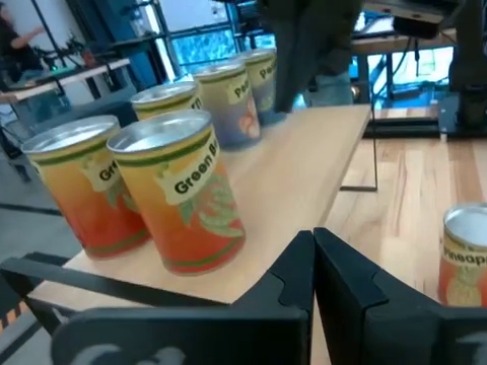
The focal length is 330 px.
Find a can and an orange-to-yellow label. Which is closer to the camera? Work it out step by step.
Can: pixel (165, 150), depth ~ 18.7 cm
Orange-to-yellow label: pixel (478, 273), depth ~ 29.1 cm
Depths: 18.7 < 29.1
Closer to the camera: can
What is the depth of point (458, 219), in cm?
31.0
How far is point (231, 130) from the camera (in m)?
0.402
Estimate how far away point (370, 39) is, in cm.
180.2
